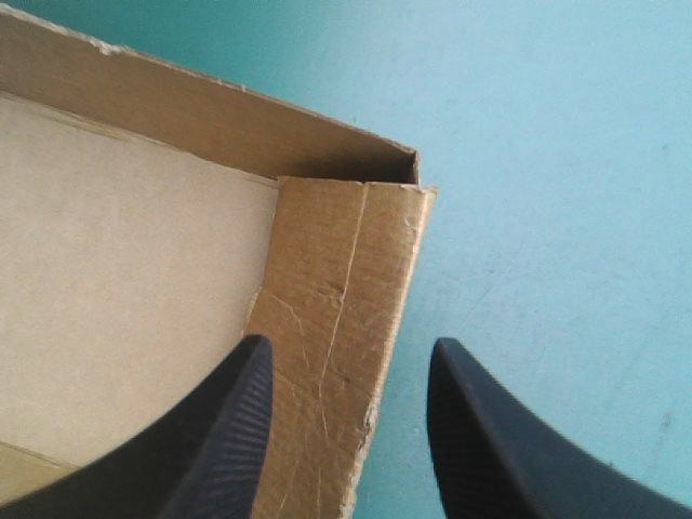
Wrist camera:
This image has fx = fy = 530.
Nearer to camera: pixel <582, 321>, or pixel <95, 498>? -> pixel <95, 498>
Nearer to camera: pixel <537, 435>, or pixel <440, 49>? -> pixel <537, 435>
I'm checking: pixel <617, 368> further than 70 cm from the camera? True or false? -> false
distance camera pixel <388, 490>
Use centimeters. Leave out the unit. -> 28.4
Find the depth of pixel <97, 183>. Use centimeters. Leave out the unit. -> 28.3
